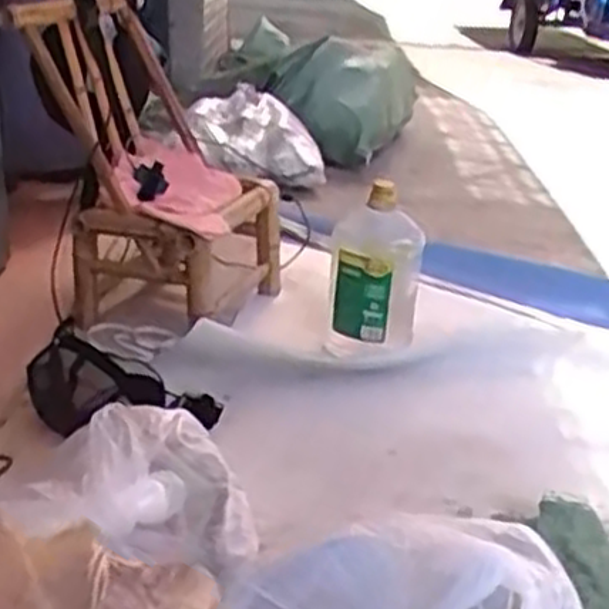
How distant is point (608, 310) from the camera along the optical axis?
2.09 meters

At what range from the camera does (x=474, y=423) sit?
1624 mm

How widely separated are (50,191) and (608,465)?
1.48 m

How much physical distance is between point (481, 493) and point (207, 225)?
2.212 feet

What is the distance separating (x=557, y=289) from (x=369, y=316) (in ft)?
1.95

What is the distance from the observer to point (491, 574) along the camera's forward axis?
0.83 meters

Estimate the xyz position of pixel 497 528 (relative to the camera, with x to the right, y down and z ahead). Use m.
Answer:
(0.207, 0.241, 1.021)

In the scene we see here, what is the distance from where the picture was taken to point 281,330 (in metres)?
2.03

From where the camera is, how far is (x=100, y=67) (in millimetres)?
1903

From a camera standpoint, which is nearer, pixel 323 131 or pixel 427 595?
pixel 427 595

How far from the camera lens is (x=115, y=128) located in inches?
75.48

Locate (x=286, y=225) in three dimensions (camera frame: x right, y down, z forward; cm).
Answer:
(-4.3, -19.0, 229.4)

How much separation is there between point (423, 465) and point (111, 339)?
25.44 inches

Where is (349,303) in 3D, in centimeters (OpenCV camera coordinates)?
(8.5, -0.1, 179.3)

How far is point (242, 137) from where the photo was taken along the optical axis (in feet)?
9.09

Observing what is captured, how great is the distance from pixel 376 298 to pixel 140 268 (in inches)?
17.41

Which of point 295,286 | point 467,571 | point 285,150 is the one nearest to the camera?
point 467,571

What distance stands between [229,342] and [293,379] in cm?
13.4

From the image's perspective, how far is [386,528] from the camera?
897mm

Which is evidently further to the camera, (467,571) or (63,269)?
(63,269)

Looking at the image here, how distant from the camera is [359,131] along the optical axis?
2854 mm

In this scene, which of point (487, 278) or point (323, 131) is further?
point (323, 131)

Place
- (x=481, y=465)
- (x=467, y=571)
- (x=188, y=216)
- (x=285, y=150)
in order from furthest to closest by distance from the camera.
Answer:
(x=285, y=150) → (x=188, y=216) → (x=481, y=465) → (x=467, y=571)
